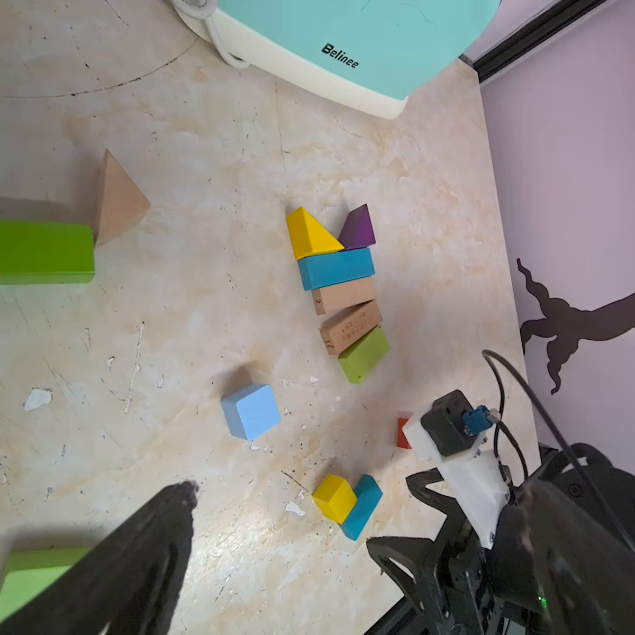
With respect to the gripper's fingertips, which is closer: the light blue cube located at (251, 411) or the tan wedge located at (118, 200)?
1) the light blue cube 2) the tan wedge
1
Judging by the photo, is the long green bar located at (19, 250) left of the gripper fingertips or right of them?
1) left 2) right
1
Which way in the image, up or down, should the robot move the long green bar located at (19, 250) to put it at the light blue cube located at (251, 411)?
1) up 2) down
2
